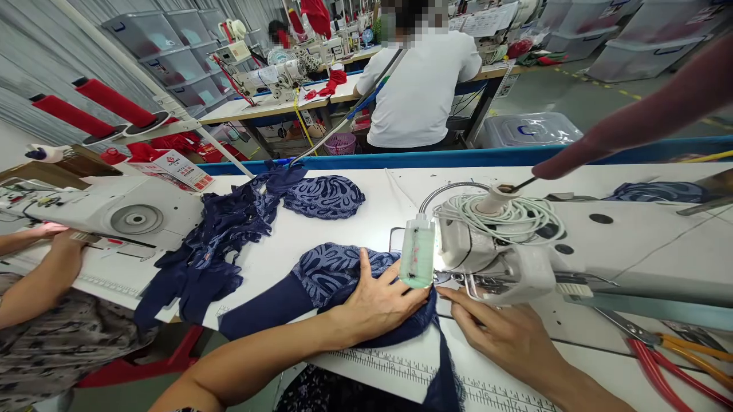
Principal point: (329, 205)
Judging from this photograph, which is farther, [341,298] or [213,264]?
[213,264]

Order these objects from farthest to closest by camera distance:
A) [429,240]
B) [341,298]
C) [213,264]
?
[213,264] → [341,298] → [429,240]

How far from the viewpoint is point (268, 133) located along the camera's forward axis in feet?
8.530

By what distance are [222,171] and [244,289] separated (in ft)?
2.451

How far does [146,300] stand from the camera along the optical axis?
37.6 centimetres

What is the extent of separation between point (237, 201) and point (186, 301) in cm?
30.6

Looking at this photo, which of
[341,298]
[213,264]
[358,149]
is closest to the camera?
[341,298]

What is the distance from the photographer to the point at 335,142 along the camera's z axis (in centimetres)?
166.6

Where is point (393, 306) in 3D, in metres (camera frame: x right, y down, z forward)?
(0.087, 0.182, 0.244)

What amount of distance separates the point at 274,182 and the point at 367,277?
44.8cm

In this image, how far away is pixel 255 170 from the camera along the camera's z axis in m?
0.738

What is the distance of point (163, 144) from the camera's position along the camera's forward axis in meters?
1.917

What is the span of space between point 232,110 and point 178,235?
5.215 ft

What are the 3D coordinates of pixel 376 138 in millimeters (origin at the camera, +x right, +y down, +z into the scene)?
(239, -454, 920)

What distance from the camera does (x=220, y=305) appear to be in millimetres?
349

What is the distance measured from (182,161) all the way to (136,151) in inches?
6.19

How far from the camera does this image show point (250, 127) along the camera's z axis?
1.730m

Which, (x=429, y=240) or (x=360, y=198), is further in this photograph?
(x=360, y=198)

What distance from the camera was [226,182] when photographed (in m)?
0.690

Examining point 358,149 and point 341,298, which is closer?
point 341,298

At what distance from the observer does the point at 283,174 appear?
1.987 feet

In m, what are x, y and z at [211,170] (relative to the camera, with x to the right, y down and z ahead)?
(-0.562, -0.216, 0.858)

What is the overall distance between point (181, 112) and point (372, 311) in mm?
596
